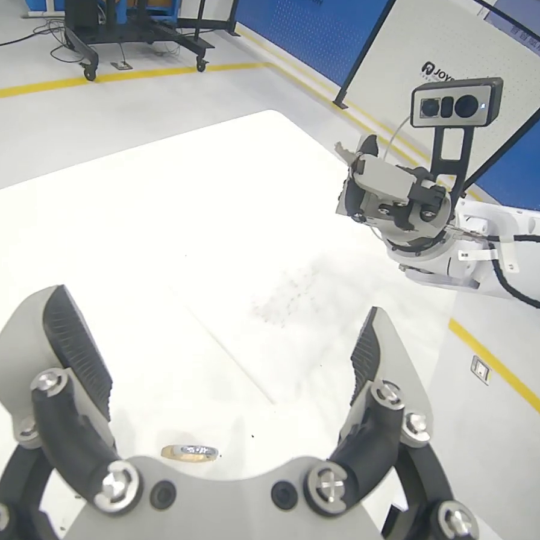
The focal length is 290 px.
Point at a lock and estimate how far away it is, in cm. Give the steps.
Pixel: (190, 452)
Edges: (161, 453), (219, 453)
Apparent size = 219 − 161 = 58 px
Real size ≈ 5.5 cm
Distance = focal length × real size ÷ apparent size = 290 × 5.5 ÷ 58 = 27.5 cm
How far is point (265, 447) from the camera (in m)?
0.301
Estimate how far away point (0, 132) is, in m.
1.391
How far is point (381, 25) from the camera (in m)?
2.175
